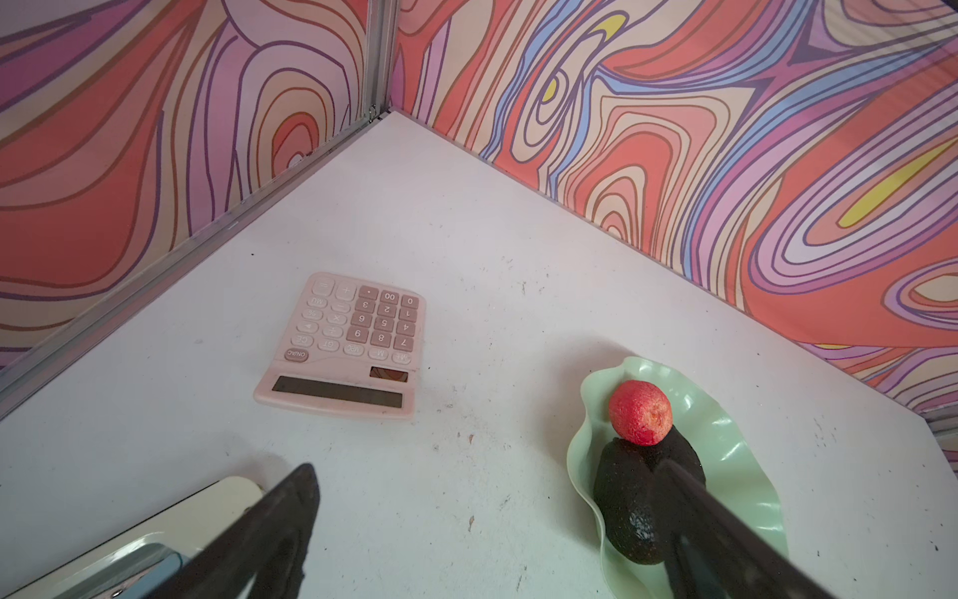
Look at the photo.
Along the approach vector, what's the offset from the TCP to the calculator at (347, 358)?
18.2cm
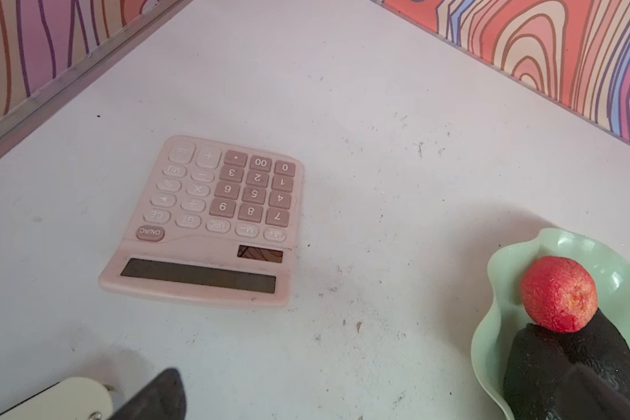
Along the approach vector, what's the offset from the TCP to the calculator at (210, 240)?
17.4cm
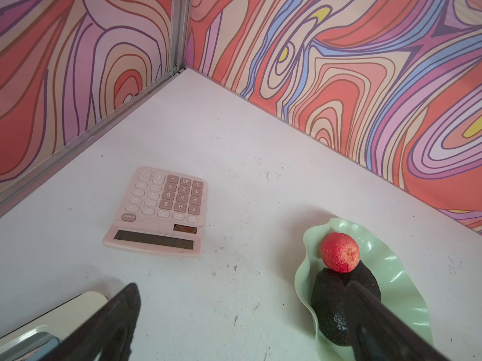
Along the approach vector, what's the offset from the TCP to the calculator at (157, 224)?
17.4cm
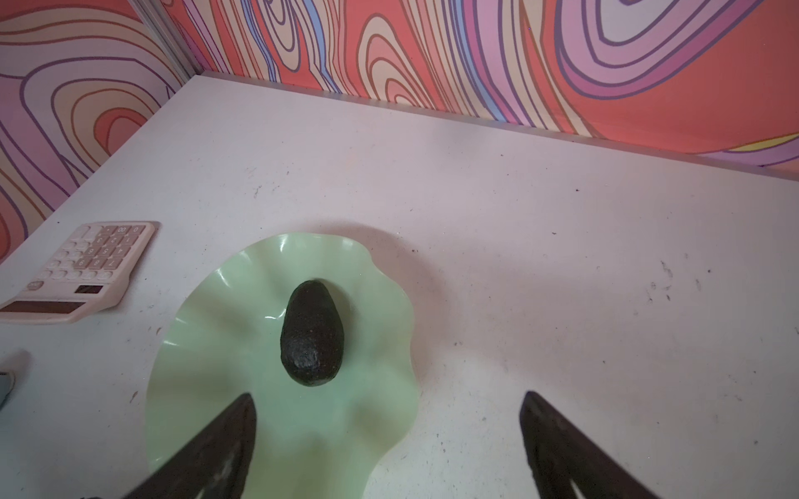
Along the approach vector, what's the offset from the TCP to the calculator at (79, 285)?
22.6cm
